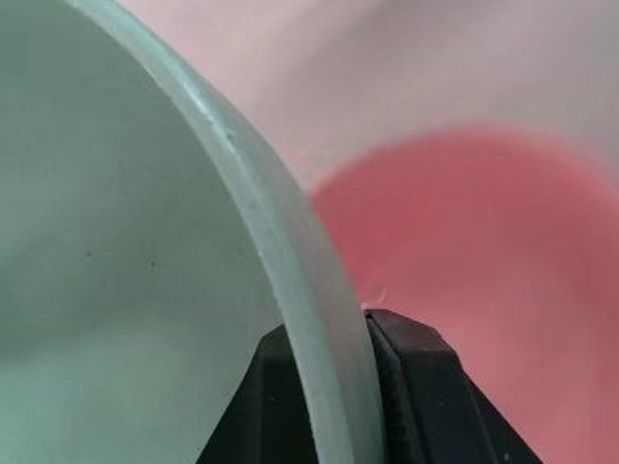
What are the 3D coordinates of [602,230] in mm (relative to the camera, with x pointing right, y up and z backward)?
(88, 0, -192)

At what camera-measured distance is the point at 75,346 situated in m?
0.132

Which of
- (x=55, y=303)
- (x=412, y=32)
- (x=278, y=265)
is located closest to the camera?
(x=278, y=265)

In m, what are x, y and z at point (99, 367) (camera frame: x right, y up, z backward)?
(-0.044, -0.029, -0.129)

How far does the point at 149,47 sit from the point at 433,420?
0.154 feet

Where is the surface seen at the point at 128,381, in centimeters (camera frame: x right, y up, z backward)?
(-3.7, -3.1, -12.6)

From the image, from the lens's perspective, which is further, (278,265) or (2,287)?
(2,287)

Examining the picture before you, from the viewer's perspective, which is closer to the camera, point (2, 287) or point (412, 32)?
point (2, 287)

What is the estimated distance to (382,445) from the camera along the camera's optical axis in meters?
0.066

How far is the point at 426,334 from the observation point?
0.258 feet

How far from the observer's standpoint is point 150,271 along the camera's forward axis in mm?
119

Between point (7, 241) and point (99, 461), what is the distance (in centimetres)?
5.0

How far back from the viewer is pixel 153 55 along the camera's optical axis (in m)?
0.063

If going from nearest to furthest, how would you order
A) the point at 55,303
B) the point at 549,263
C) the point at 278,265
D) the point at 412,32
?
the point at 278,265 < the point at 55,303 < the point at 549,263 < the point at 412,32

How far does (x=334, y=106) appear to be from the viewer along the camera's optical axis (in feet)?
0.984

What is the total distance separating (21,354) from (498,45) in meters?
0.215

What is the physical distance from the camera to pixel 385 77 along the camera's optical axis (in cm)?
29.0

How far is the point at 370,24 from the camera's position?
0.313 m

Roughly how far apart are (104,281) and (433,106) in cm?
17.8

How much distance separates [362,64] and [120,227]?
20.8cm

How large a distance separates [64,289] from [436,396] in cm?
9.1

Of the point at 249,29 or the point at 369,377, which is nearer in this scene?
the point at 369,377

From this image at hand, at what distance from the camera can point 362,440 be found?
0.200 feet
